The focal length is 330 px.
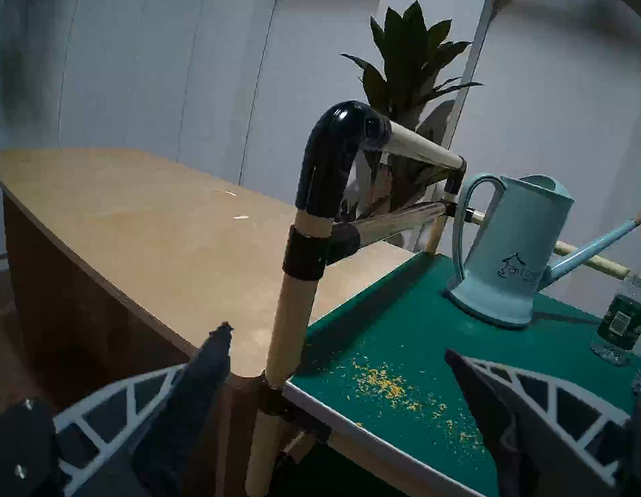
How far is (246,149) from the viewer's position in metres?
2.27

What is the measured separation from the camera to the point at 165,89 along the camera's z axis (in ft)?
6.73

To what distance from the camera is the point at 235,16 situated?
189.9cm

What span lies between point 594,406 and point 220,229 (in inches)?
25.02

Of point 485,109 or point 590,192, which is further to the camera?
point 485,109

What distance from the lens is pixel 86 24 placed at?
4.811 feet

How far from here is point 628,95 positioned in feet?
3.77

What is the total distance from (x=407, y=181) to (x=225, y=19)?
5.083ft

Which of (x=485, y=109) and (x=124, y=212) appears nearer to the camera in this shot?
(x=124, y=212)

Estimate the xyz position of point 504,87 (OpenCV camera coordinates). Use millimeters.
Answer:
(862, -778, 1438)

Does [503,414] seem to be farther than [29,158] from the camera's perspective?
No

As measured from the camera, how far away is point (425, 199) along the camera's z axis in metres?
1.62

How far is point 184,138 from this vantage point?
2276mm

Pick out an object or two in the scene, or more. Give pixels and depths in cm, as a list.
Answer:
- corner post [292,311]: 25.2 cm

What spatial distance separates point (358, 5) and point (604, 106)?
1357 millimetres

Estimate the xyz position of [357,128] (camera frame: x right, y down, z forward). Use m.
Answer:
(0.024, -0.079, 0.215)

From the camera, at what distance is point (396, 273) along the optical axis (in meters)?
0.56

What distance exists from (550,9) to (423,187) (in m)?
1.05
